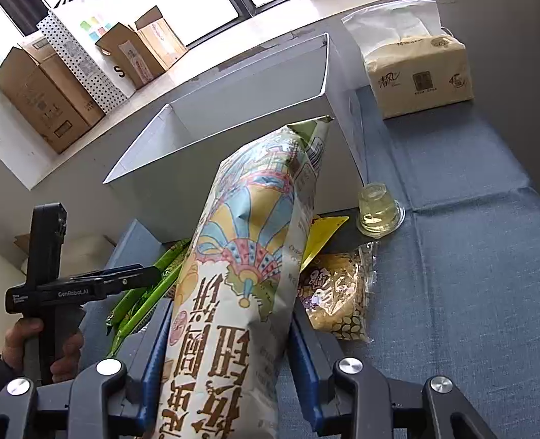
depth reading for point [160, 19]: 83.9 cm
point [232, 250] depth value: 9.5 cm
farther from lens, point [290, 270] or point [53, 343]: point [53, 343]
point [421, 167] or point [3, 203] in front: point [421, 167]
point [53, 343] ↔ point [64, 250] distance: 86.4 cm
